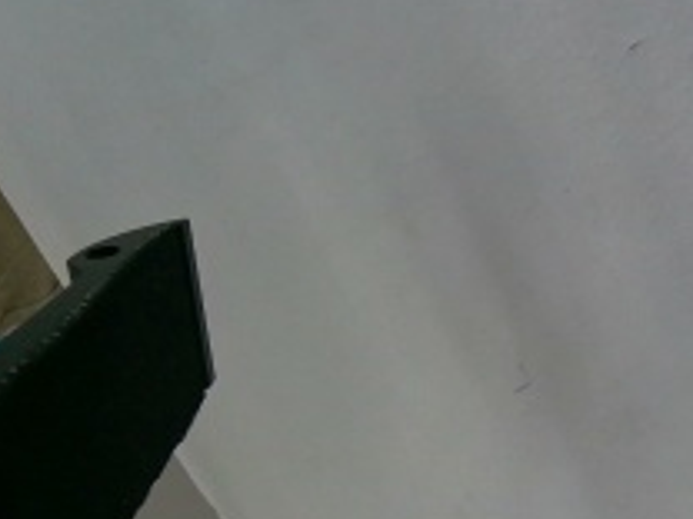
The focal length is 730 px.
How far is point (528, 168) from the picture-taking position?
0.623ft

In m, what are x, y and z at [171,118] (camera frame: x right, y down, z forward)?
(-0.045, -0.038, 0.203)

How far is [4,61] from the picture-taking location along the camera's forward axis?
0.207 m

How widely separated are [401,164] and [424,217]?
0.052 ft

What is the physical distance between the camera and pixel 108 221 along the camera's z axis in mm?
211

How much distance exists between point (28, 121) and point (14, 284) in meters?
0.174

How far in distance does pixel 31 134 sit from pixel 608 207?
0.156 metres

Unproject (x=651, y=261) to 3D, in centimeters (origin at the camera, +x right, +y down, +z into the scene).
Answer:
(8.4, 0.1, 18.9)

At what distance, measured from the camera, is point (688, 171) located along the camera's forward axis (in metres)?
0.183

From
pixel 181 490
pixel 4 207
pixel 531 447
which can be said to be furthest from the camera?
pixel 181 490

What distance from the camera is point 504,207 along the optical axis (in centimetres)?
19.3

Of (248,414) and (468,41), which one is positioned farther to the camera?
(248,414)

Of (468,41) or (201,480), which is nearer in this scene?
(468,41)

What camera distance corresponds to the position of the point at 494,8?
0.602ft

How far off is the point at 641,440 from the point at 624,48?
0.111m

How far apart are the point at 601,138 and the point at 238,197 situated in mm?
99

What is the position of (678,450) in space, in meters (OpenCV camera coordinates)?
(0.096, 0.056, 0.198)

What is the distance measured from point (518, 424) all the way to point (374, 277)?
0.193 ft

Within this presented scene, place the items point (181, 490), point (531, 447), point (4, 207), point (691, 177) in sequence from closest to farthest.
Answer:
point (691, 177) → point (531, 447) → point (4, 207) → point (181, 490)

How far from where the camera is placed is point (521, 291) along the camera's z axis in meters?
0.196

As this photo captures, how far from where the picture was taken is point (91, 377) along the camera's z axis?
8.0 centimetres

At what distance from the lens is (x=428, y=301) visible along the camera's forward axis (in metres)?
0.201

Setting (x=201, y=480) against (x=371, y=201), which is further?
(x=201, y=480)
